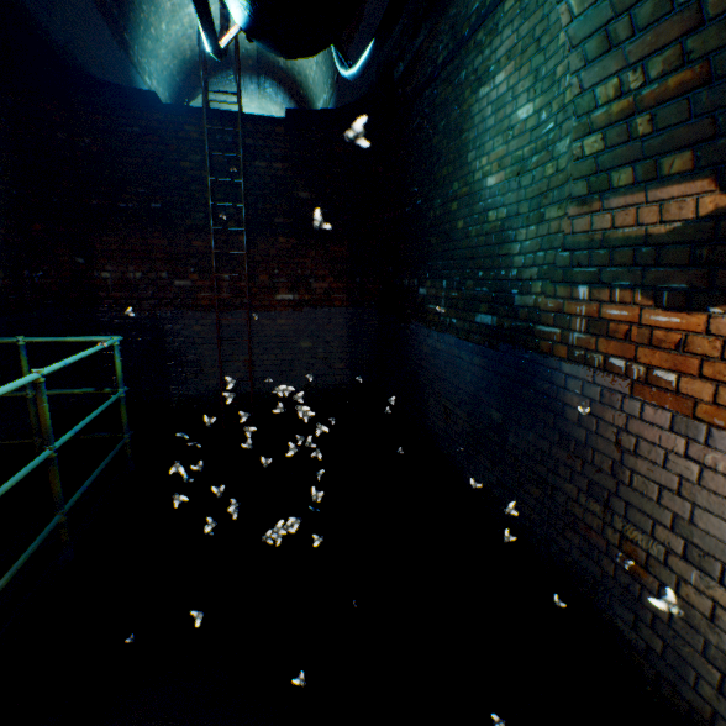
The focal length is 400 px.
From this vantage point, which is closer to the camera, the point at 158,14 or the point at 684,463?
the point at 684,463

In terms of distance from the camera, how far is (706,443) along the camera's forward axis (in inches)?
64.5

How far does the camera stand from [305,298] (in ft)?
20.4

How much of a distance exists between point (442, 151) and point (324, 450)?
427 centimetres

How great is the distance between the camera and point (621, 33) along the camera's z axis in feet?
5.14

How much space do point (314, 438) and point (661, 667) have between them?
16.1 ft

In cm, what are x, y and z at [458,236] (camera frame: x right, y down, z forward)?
(92, -122, 378)

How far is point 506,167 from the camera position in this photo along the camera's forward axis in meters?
2.99

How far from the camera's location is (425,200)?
4536 millimetres

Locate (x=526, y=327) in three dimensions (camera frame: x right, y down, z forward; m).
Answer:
(1.16, -0.25, 2.79)

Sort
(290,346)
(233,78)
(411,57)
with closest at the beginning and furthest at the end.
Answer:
(411,57)
(290,346)
(233,78)

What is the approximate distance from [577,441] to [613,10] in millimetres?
2071

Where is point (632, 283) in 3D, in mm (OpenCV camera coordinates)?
(1320, -390, 1905)

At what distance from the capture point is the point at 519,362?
291cm

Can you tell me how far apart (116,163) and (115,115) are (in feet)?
1.90

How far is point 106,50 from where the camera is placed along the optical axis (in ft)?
24.7

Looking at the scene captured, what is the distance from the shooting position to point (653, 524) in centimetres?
190

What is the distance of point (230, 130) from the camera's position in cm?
527

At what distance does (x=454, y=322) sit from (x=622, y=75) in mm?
2411

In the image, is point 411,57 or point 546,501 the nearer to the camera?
point 546,501

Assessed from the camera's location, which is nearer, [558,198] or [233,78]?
[558,198]

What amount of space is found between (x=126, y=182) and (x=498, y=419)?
5.59 meters

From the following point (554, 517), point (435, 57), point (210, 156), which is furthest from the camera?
point (210, 156)
